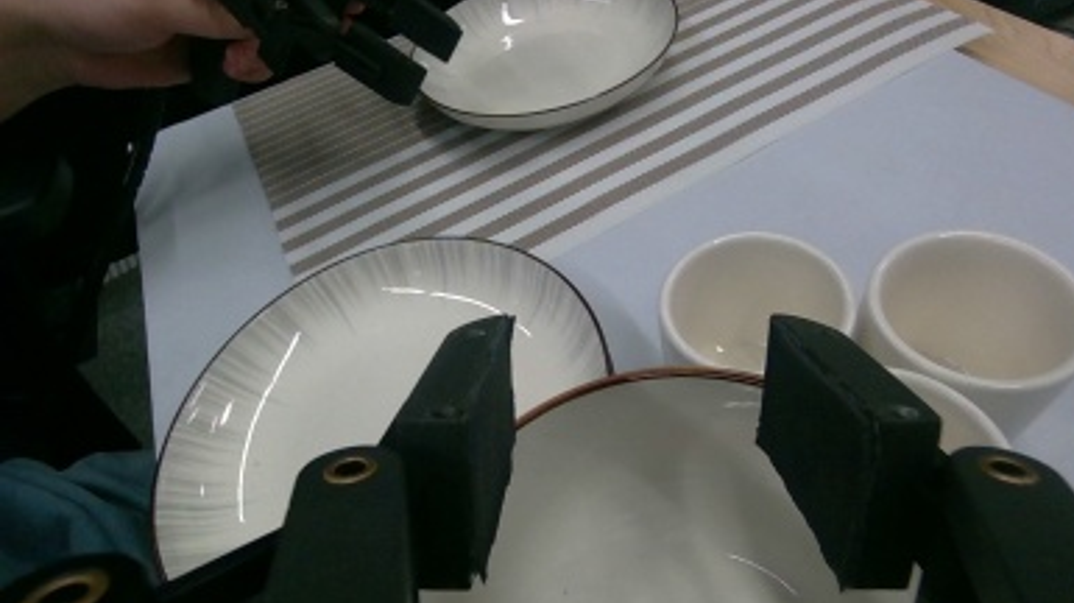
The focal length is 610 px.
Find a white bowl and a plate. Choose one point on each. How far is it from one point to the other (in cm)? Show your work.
White bowl: pixel (559, 51), depth ≈ 43.4 cm
Plate: pixel (305, 383), depth ≈ 27.9 cm
Difference in the image plane ≈ 24.9 cm
Depth difference = 43.4 − 27.9 = 15.5 cm
Distance = √(difference in the image plane² + depth difference²) = √(24.9² + 15.5²) = 29.3 cm
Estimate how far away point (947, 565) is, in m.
0.065
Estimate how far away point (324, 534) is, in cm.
5.9
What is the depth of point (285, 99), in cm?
46.7
